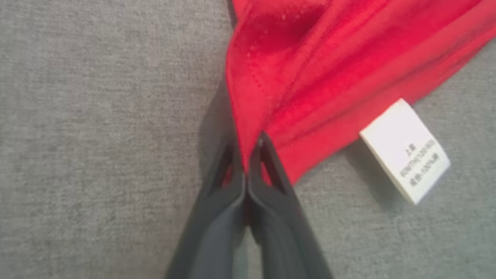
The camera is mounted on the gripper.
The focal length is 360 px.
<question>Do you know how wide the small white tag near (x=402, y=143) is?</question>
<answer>Approximately 3.1 cm.</answer>
